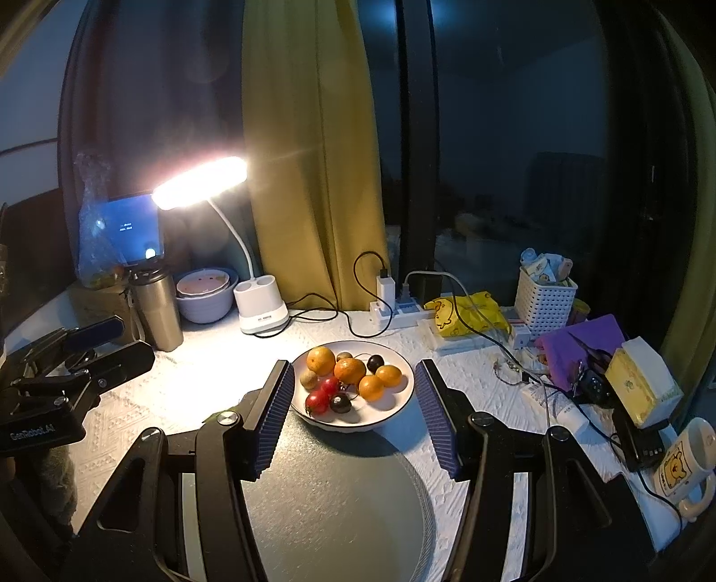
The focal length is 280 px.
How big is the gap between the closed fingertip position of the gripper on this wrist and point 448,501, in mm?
222

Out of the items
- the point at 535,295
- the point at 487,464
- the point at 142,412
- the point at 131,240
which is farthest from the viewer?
the point at 131,240

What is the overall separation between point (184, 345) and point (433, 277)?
19.67 inches

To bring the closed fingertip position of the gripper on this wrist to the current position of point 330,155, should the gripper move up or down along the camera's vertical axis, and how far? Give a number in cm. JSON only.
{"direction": "up", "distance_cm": 27.2}

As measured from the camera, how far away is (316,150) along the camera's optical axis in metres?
0.43

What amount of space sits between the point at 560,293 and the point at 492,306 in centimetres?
13.3

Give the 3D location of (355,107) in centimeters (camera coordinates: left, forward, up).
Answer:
(-0.2, 36.7, 29.5)

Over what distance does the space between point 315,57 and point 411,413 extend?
572 millimetres

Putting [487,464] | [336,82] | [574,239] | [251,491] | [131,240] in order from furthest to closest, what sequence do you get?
[574,239] > [131,240] > [336,82] > [251,491] > [487,464]

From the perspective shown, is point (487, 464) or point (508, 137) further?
point (508, 137)

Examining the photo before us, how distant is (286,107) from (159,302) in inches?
15.41

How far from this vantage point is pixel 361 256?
52.6 centimetres

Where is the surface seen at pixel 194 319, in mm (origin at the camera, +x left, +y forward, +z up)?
(335, 507, -56)

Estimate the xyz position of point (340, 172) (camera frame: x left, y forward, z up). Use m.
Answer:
(0.025, 0.444, 0.208)

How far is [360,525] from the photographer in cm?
19.8

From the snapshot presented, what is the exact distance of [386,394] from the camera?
1.178ft

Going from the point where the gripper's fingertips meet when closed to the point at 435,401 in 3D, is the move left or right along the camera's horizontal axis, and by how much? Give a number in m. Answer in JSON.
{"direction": "right", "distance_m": 0.028}

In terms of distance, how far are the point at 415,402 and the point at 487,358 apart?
0.524 ft

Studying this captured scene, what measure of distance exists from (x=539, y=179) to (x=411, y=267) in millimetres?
400

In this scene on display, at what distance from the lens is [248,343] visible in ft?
1.58

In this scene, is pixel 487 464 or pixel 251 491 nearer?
pixel 487 464

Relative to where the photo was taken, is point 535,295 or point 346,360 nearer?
point 346,360

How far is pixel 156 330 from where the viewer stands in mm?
409

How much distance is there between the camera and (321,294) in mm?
593

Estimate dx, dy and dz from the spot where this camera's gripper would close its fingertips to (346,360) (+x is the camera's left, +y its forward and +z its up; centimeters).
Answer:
(1.3, 24.0, -5.6)

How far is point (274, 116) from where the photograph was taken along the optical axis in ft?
1.23

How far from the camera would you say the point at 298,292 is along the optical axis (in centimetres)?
58.7
